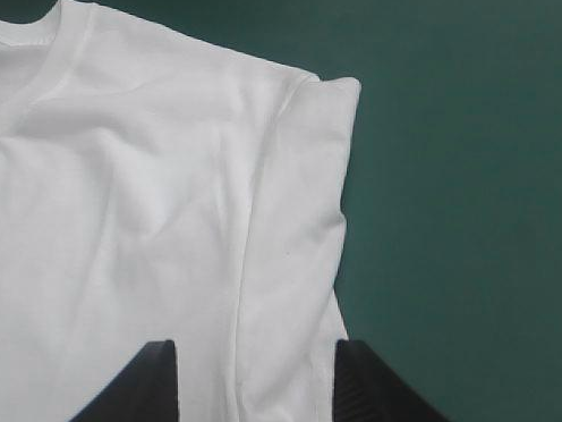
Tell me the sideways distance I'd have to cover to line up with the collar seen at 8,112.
0.160 meters left
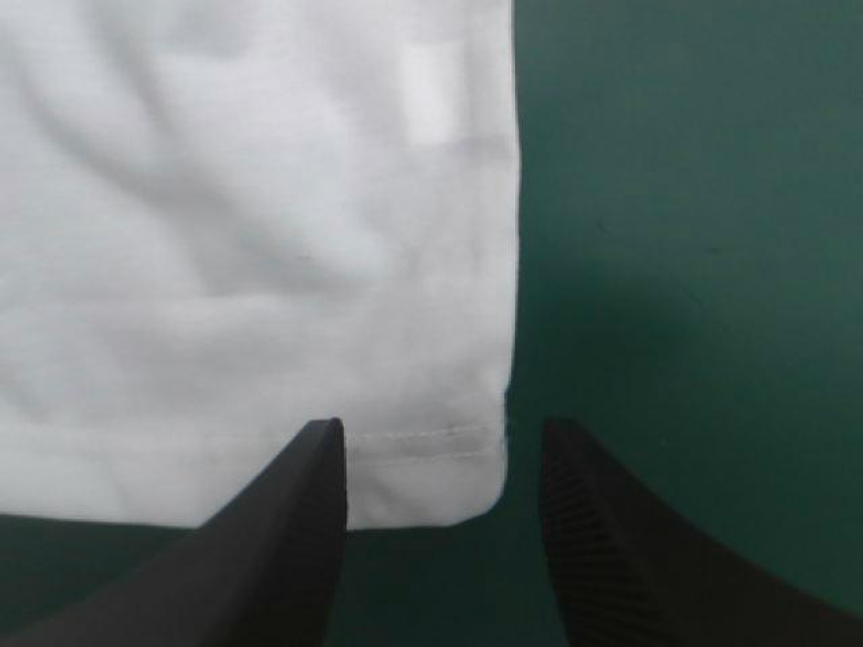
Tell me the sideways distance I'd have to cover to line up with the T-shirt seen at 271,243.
0.035 meters left
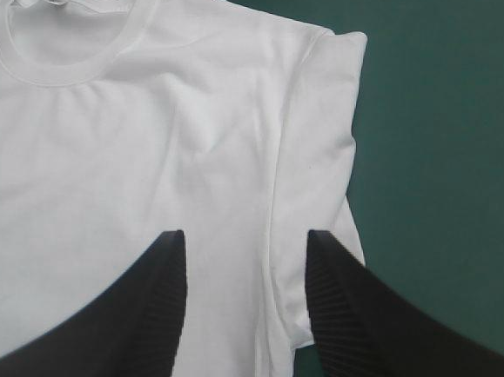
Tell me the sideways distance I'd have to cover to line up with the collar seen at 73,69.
0.150 meters left
